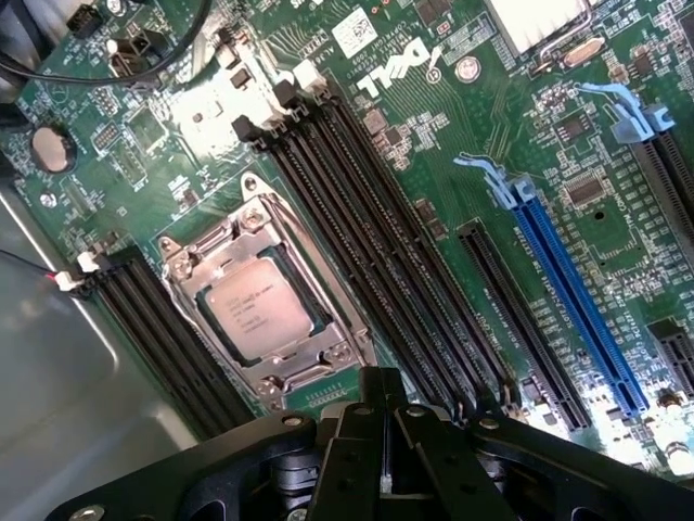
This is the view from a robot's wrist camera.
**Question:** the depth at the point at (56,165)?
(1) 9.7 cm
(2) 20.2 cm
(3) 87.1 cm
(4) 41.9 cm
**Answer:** 2

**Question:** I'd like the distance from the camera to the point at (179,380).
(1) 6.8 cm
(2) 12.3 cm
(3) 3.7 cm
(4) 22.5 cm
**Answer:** 4

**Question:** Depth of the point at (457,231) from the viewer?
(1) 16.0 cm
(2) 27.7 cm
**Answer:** 1

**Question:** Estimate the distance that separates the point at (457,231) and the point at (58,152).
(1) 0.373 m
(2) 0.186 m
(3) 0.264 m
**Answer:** 2

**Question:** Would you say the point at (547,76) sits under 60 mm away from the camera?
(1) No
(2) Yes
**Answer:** 1

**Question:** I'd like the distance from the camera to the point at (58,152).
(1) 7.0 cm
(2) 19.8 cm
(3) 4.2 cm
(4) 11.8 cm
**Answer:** 2

